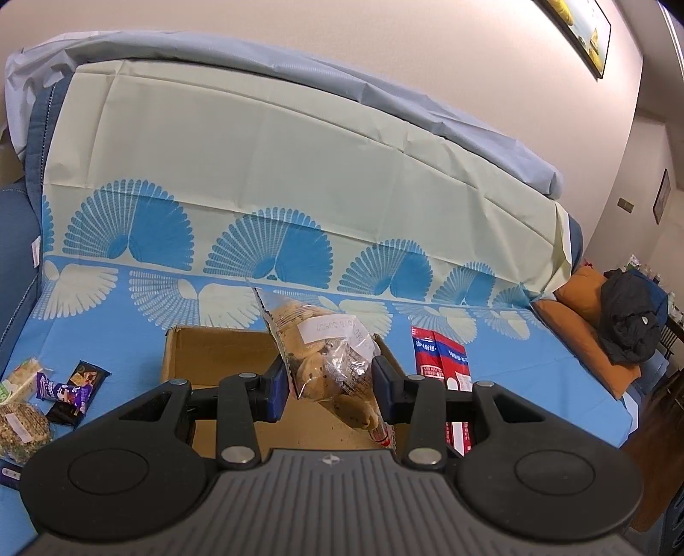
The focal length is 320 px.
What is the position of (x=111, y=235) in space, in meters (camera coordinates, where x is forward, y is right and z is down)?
(0.480, -0.415, -0.095)

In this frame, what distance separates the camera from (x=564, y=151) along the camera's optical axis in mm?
1027

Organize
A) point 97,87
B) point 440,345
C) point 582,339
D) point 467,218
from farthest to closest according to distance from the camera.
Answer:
point 582,339 → point 467,218 → point 97,87 → point 440,345

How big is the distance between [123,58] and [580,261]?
6.264 ft

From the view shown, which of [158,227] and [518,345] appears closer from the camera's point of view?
[158,227]

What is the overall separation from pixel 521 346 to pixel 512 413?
91.3cm

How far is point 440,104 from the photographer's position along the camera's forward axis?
73.7cm

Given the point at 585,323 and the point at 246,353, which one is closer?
the point at 246,353

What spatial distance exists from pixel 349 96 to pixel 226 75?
262 millimetres

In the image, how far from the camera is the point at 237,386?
3.67 inches

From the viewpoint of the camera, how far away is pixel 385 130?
0.638 metres

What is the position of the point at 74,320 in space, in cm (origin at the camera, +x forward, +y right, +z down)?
(39.8, -43.7, 5.7)

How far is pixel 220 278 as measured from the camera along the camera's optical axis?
0.603 meters

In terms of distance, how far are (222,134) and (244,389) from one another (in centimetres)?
54.7

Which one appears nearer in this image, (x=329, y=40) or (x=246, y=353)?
(x=246, y=353)

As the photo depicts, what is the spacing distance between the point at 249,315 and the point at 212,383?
207 mm

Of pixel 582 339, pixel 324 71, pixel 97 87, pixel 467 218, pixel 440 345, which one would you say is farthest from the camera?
pixel 582 339

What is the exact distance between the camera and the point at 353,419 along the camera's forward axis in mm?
136

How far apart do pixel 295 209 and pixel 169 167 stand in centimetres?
26.1

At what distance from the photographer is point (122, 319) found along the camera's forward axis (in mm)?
451

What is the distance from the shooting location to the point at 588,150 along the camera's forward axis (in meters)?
1.084

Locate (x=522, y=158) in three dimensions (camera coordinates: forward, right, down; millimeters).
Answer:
(880, 634, -433)

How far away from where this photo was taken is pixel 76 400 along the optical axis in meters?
0.255
